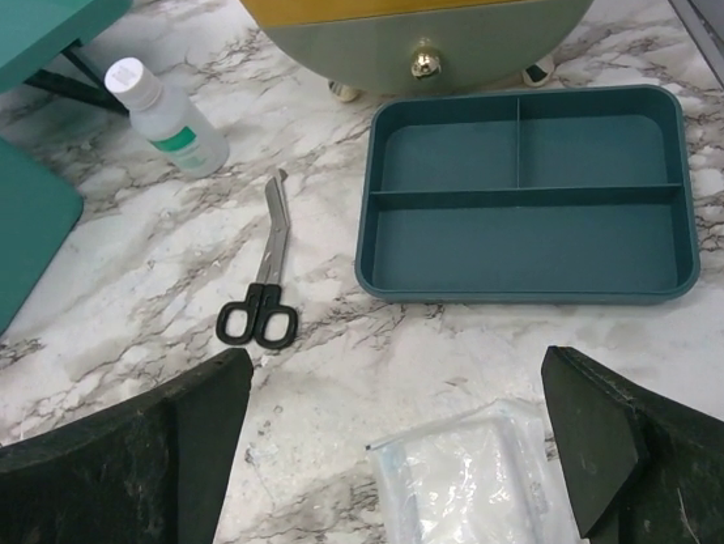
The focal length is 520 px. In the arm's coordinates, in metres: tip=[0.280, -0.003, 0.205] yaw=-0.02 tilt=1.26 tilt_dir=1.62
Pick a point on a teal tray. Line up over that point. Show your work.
Teal tray: pixel (535, 196)
Going straight down, the gripper lands at: (462, 427)
Gap right in the image ~ 0.057 m
Gap up in the image ~ 0.153 m
Image right, in the arm's axes = (cos(yaw), sin(yaw)) = (cos(-0.02), sin(-0.02)) = (1.000, -0.020)
Image up, in the arm's axes = (-sin(yaw), cos(yaw)) = (0.020, 1.000)
Move = gap right * image right + gap up * image up = 0.057 * (1.000, -0.020) + 0.153 * (0.020, 1.000) = (0.060, 0.152) m
New position = tip + move = (0.280, -0.003) + (0.060, 0.152) = (0.340, 0.149) m
Length of the move = sqrt(0.060**2 + 0.152**2) = 0.163 m
Lined up before the move (within 0.02 m)? 0.163 >= 0.02, so no
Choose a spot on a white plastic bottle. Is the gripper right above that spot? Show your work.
White plastic bottle: pixel (165, 115)
Going straight down, the gripper lands at: (462, 427)
Gap right in the image ~ -0.196 m
Gap up in the image ~ 0.215 m
Image right, in the arm's axes = (cos(yaw), sin(yaw)) = (cos(-0.02), sin(-0.02)) = (1.000, -0.020)
Image up, in the arm's axes = (-sin(yaw), cos(yaw)) = (0.020, 1.000)
Move = gap right * image right + gap up * image up = -0.196 * (1.000, -0.020) + 0.215 * (0.020, 1.000) = (-0.192, 0.219) m
New position = tip + move = (0.280, -0.003) + (-0.192, 0.219) = (0.088, 0.216) m
Length of the move = sqrt((-0.192)**2 + 0.219**2) = 0.291 m
Lined up (within 0.02 m)? 0.291 >= 0.02, so no
